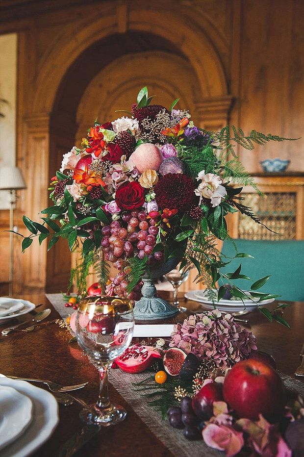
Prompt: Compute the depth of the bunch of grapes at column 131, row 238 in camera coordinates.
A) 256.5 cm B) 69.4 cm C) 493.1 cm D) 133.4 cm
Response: D

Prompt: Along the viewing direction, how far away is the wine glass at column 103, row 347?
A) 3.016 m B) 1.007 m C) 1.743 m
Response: B

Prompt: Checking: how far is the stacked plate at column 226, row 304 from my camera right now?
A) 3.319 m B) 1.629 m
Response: B

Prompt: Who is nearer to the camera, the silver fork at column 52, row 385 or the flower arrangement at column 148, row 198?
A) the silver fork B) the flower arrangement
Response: A

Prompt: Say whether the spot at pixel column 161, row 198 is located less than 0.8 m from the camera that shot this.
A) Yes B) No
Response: B

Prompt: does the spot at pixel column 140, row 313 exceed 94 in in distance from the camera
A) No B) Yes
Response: A

